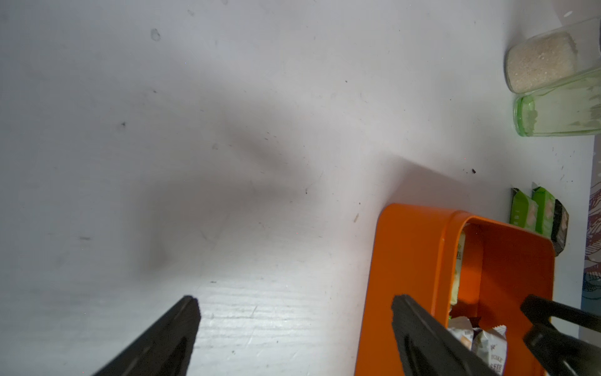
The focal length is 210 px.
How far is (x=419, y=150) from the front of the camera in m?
0.206

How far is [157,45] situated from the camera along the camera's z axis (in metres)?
0.110

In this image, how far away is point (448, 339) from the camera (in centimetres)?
6.8

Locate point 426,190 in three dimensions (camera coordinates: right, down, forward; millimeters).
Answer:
(130, 6, 211)

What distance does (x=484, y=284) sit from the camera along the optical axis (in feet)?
0.823

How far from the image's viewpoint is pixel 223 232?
0.411ft

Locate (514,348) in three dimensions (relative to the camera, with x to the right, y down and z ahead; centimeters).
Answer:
(22.6, 16.0, 21.8)

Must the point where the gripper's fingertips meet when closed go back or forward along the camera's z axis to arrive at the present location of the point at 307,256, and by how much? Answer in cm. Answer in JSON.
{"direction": "forward", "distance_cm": 5.6}

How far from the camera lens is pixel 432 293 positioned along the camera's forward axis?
133mm

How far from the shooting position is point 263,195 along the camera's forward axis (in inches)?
5.35

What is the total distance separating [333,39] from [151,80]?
0.414 feet

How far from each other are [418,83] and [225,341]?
0.253m

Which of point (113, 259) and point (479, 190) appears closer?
point (113, 259)

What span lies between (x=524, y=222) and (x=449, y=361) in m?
0.348

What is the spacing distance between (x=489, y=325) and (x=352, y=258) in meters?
0.210

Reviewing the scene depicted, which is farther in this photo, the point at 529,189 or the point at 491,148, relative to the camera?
the point at 529,189

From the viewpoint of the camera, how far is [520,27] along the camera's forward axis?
310 millimetres

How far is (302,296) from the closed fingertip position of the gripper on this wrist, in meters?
0.059

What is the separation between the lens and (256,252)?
13.4 centimetres

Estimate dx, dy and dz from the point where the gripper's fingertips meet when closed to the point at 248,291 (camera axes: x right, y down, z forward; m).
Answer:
(-0.031, 0.012, 0.037)

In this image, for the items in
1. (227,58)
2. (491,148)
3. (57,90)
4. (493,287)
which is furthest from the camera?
(491,148)

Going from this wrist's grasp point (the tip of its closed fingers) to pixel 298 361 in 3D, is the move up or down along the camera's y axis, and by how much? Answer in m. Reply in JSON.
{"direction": "down", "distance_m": 0.066}

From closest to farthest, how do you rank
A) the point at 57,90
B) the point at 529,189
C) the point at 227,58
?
1. the point at 57,90
2. the point at 227,58
3. the point at 529,189

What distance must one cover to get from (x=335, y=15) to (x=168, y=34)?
119 millimetres

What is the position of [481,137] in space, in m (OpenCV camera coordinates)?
(0.227, -0.054, 0.259)
